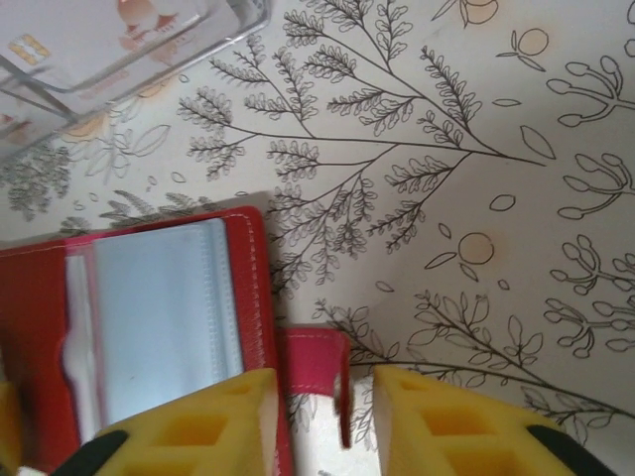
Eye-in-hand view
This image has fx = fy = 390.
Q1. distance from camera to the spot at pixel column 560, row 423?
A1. 9.7 centimetres

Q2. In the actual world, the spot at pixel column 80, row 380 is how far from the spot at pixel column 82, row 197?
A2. 7.8 centimetres

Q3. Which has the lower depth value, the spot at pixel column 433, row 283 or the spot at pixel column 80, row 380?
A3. The spot at pixel column 433, row 283

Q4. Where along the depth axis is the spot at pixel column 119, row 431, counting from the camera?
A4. 6.4 centimetres

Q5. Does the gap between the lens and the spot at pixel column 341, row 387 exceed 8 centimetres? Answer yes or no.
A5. Yes

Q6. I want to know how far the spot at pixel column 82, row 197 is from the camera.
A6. 16.7 centimetres

